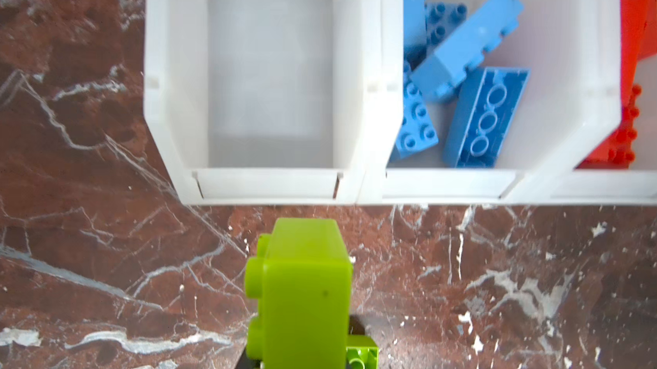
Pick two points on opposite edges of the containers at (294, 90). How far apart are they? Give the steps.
Actual size: about 13.0 cm
Opposite edges: (144, 90), (400, 90)
Size in the image = 400 - 144 = 256 px
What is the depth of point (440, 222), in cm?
21.9
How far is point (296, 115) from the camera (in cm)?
21.0
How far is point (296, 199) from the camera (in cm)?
17.9
